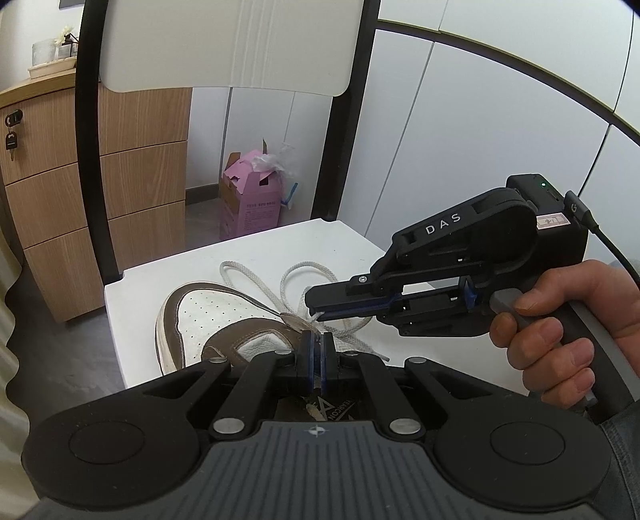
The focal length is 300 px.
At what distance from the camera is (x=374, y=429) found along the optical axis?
5.9 centimetres

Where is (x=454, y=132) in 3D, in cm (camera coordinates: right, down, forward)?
(25.6, -25.1, 47.4)

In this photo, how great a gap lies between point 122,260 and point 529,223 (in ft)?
2.402

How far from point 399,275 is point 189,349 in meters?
0.134

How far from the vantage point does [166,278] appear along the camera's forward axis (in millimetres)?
287

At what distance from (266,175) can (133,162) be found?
0.379m

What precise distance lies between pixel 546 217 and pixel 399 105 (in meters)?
0.487

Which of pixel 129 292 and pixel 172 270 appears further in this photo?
pixel 172 270

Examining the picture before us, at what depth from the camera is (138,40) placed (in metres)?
0.166

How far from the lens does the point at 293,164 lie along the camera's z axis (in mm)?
786

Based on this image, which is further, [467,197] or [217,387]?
[467,197]

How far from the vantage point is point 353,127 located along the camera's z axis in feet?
1.247

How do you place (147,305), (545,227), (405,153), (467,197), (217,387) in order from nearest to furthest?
(217,387), (545,227), (147,305), (467,197), (405,153)

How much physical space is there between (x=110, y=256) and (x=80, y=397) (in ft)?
1.591

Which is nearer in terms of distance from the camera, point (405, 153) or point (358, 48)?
point (358, 48)

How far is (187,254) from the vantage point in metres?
0.321

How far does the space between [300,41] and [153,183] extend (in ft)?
1.437

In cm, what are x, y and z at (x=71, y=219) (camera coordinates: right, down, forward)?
(-48.8, -9.7, 44.6)

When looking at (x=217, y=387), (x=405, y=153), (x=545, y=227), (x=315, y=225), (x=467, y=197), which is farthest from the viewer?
(x=405, y=153)

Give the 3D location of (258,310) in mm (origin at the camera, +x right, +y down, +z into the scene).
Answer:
(-42, 31, 213)

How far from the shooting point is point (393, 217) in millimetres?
637

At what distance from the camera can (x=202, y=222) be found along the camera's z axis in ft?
3.493

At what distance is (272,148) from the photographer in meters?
0.863
